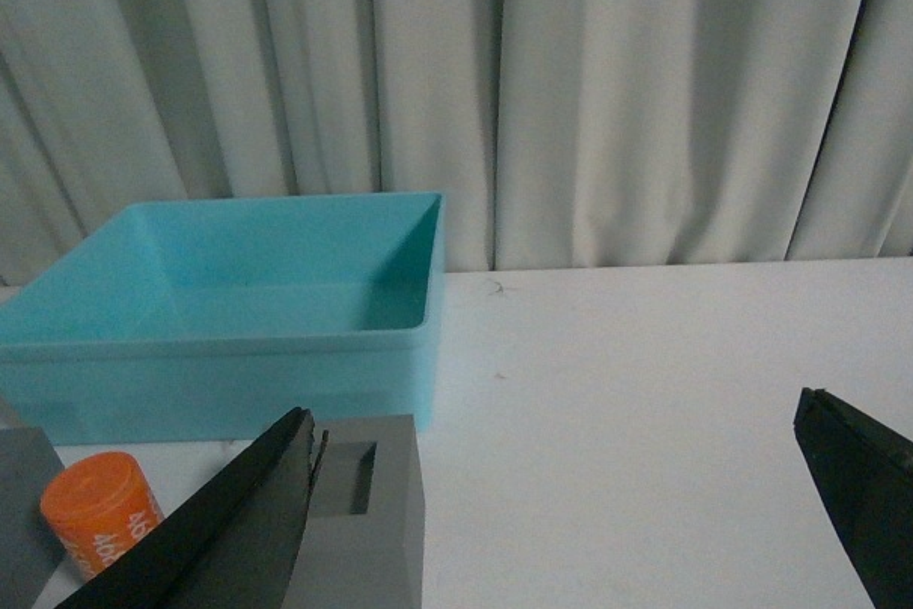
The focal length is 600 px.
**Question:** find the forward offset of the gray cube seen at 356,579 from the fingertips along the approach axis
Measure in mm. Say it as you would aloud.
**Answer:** Ninety-seven millimetres

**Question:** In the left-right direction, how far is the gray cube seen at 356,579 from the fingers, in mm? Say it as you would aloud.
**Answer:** Left sixty-eight millimetres

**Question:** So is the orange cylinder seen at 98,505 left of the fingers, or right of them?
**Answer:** Left

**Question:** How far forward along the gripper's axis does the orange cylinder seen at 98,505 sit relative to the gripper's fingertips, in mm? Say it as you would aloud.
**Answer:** One hundred thirty millimetres

